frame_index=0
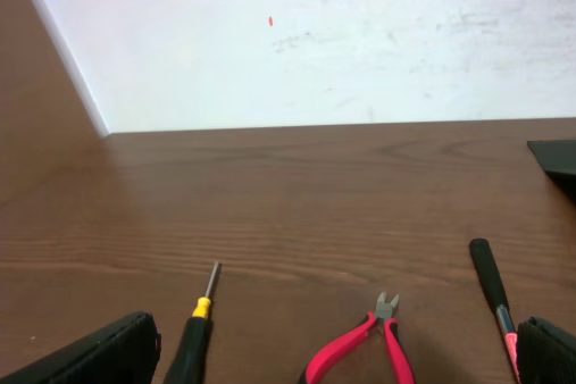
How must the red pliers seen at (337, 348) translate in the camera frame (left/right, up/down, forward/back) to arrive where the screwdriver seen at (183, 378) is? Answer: 4.3 inches to the left, 0.7 inches down, 0.4 inches back
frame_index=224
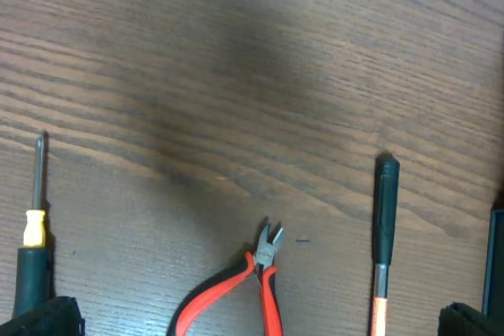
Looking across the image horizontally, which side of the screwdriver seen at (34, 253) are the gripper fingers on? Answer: Right
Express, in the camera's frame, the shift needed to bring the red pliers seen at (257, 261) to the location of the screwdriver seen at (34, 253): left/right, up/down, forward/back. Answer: 5.4 inches to the left, 0.4 inches up, 1.3 inches back
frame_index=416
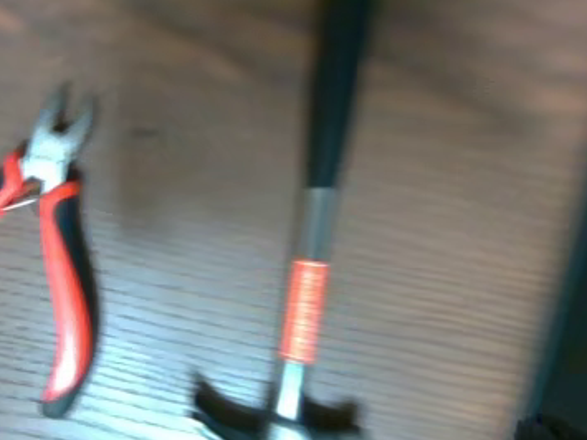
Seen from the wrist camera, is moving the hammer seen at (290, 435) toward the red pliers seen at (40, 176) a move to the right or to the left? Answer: Left
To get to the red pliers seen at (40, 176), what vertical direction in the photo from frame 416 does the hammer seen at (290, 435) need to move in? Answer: Up
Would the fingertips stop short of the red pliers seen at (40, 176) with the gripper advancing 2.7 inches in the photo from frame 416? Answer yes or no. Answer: Yes
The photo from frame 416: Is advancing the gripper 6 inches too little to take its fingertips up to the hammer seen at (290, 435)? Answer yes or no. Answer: No
